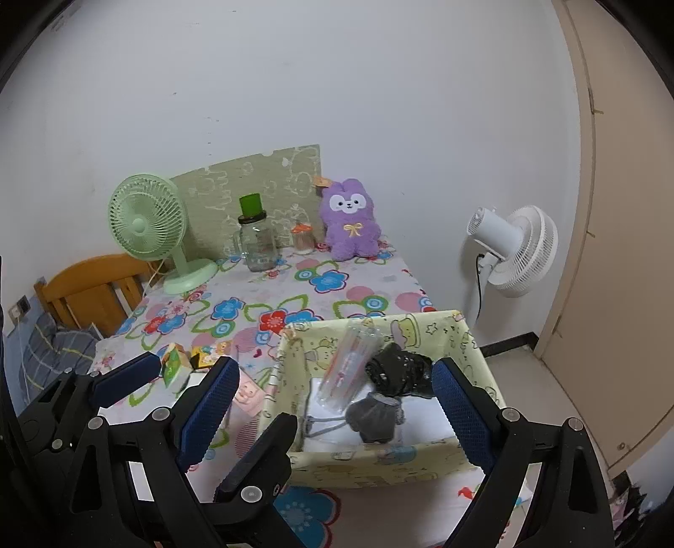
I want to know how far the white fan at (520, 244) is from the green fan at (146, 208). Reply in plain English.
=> I get 92.0 centimeters.
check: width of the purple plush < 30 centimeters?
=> Yes.
